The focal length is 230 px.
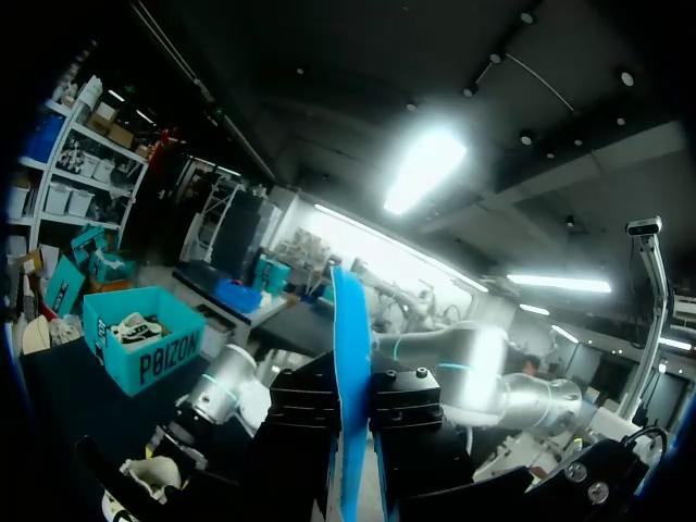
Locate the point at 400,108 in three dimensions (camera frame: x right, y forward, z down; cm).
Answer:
(55.6, 224.8, -192.9)

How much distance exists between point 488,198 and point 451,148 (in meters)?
1.237

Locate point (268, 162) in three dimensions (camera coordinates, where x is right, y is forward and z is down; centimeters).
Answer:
(-203.1, 471.9, -247.5)

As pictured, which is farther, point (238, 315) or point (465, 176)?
point (465, 176)

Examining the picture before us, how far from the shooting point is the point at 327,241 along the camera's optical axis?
18.555 ft

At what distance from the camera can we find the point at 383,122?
8.606ft

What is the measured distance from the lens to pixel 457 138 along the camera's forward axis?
89.63 inches

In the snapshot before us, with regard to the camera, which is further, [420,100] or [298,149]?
[298,149]

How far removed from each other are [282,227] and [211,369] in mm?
5673

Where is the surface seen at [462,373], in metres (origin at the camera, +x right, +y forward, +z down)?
(0.173, 0.312, 0.169)

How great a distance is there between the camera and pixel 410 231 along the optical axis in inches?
220.03

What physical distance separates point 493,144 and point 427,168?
88.2 cm

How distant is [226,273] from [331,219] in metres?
4.210

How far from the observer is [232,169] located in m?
4.625

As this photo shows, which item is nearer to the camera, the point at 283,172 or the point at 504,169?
the point at 504,169

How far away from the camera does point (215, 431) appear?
1.371 ft

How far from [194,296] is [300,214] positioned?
15.244ft

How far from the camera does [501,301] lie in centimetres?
538.9

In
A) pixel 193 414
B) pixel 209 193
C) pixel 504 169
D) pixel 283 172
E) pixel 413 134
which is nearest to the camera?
pixel 193 414

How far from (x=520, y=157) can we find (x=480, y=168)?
0.676 meters

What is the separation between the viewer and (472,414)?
28.0 cm

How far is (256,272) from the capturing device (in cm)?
206.2

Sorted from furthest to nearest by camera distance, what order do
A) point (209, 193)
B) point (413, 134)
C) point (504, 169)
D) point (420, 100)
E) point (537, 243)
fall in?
point (209, 193), point (537, 243), point (413, 134), point (504, 169), point (420, 100)
